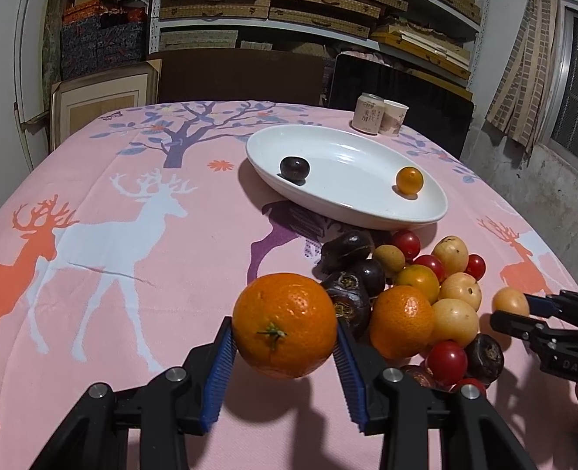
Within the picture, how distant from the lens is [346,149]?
0.407 m

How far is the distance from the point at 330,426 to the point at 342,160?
0.349m

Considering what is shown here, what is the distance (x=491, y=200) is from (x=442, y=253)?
0.336 m

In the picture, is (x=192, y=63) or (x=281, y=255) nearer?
(x=281, y=255)

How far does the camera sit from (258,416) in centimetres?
11.7

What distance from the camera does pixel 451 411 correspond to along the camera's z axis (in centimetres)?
5.6

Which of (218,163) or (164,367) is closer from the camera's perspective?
(164,367)

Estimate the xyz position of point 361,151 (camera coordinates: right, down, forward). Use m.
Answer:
(0.115, -0.134, 0.406)

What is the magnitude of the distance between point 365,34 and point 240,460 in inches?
64.00

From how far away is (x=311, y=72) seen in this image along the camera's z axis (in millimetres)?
1202

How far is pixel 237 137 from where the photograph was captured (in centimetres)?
40.7

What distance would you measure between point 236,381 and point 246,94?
1.352 metres

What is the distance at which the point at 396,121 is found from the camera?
22.22 inches

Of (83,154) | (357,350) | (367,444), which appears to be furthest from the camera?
(83,154)

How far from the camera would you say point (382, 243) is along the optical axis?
0.246 metres

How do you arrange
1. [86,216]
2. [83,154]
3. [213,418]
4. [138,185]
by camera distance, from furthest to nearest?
[83,154], [138,185], [86,216], [213,418]

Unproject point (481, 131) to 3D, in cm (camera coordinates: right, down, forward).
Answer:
(128.4, -72.4, 135.6)

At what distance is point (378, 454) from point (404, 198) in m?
0.292

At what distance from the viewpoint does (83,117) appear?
3.194 ft

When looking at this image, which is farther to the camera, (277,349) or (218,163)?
(218,163)

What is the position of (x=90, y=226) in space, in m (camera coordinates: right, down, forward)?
(-0.181, -0.012, 0.196)

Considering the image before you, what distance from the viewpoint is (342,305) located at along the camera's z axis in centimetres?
15.8

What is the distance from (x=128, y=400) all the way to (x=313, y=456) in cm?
9.8
